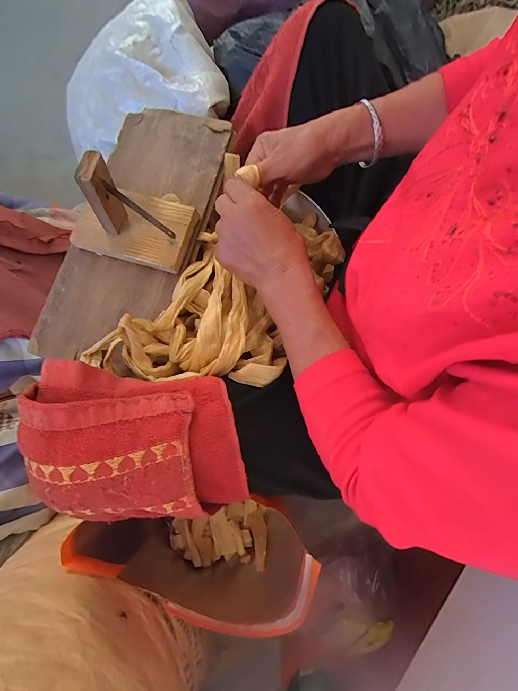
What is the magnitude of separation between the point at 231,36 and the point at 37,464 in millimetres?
740

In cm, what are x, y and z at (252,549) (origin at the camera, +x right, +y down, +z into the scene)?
(-1.0, 32.0, 54.0)

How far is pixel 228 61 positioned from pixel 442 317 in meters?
0.655

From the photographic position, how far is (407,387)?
230mm

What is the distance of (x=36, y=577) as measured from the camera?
0.395 m

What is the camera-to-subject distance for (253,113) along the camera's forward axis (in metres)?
0.513

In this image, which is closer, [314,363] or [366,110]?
[314,363]

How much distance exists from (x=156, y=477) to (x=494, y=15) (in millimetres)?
1000

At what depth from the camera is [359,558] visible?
57.8 centimetres

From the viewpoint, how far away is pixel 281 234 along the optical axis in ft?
1.078

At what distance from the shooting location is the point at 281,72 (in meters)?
0.468

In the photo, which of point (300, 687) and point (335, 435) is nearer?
point (335, 435)

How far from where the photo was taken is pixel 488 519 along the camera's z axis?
14.6 cm

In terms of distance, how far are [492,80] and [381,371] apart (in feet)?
0.669

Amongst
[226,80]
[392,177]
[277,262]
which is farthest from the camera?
[226,80]

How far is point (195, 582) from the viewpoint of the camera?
527 mm

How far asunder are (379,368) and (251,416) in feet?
0.446

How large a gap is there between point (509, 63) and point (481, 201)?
3.95 inches

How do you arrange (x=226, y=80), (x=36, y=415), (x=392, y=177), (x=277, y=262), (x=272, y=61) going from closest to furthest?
(x=36, y=415), (x=277, y=262), (x=392, y=177), (x=272, y=61), (x=226, y=80)

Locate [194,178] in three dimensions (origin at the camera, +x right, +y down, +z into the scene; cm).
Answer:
(-8.9, -23.1, 47.7)

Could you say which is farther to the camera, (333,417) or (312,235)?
(312,235)

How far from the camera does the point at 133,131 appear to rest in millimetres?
496

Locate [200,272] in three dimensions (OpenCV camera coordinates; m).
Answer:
(-0.073, -0.092, 0.436)
